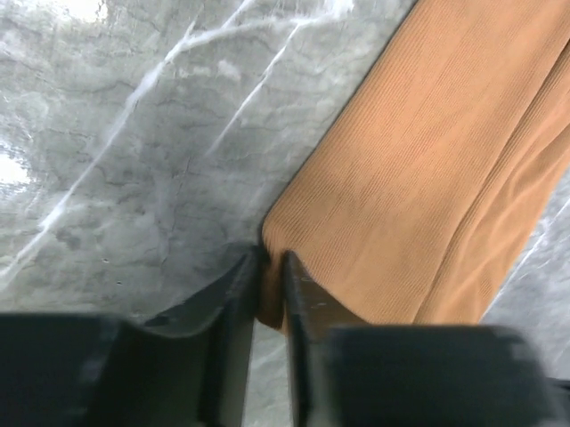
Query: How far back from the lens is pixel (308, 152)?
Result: About 0.149 meters
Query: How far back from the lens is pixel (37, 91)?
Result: About 0.099 meters
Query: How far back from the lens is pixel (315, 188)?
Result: About 0.152 meters
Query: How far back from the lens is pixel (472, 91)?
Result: About 0.177 meters
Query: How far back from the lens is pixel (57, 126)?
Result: About 0.104 meters
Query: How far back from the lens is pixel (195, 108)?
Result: About 0.121 meters
